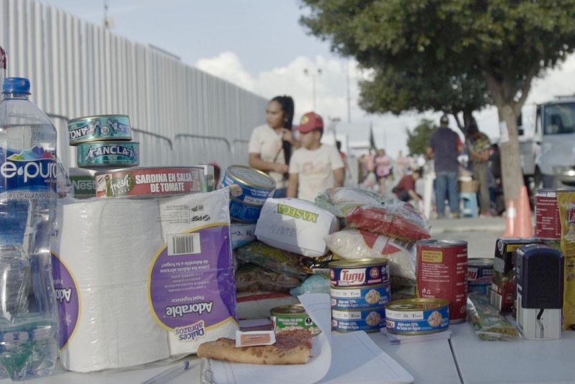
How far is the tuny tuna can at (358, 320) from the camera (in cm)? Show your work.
Opposite edges: (331, 320), (385, 319)
Actual span ≈ 17.0 cm
Apparent span = √((385 - 331)² + (320 - 319)²) = 54 px
Focal length ≈ 720 px
Depth = focal length × actual span / apparent span = 720 × 17.0 / 54 = 226.7 cm
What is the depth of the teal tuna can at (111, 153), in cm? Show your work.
Opposite edges: (76, 155), (139, 153)
Actual span ≈ 20.1 cm
Apparent span = √((139 - 76)² + (155 - 153)²) = 63 px
Depth = focal length × actual span / apparent span = 720 × 20.1 / 63 = 229.7 cm
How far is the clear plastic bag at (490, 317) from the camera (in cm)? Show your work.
Opposite edges: (469, 293), (516, 340)
Actual span ≈ 20.4 cm
Apparent span = √((516 - 469)² + (340 - 293)²) = 66 px
Depth = focal length × actual span / apparent span = 720 × 20.4 / 66 = 222.5 cm
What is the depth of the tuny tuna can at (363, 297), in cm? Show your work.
Opposite edges: (330, 299), (390, 295)
Actual span ≈ 19.0 cm
Apparent span = √((390 - 330)² + (299 - 295)²) = 60 px
Depth = focal length × actual span / apparent span = 720 × 19.0 / 60 = 228.0 cm
